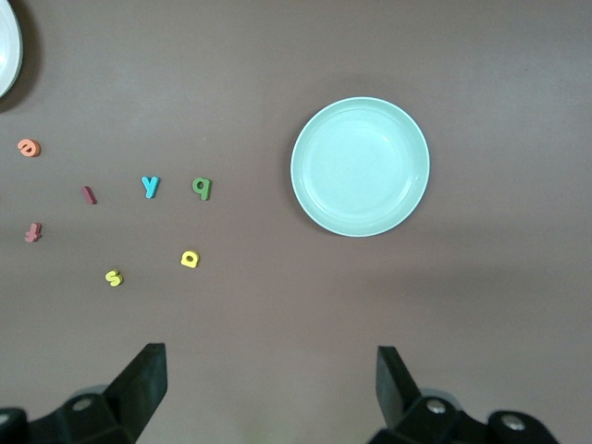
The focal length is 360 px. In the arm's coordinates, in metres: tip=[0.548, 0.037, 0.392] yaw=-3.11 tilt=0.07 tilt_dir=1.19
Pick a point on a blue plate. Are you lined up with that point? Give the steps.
Blue plate: at (361, 156)
Going straight down, the gripper lands at: (296, 214)
Error right in the picture ≈ 0.097 m
Error up in the picture ≈ 0.087 m
Picture right, in the arm's axes = (cos(yaw), sin(yaw)) = (cos(-3.11), sin(-3.11)) = (-1.000, -0.032)
Picture up, in the arm's axes = (-sin(yaw), cos(yaw)) = (0.032, -1.000)
Move = error right * picture right + error up * picture up = 0.097 * (-1.000, -0.032) + 0.087 * (0.032, -1.000) = (-0.094, -0.090) m
Goal = tip + move = (0.548, 0.037) + (-0.094, -0.090) = (0.454, -0.053) m
Distance to move = sqrt((-0.094)^2 + (-0.090)^2) = 0.130 m
Lined up (within 0.02 m)? 0.130 >= 0.02, so no
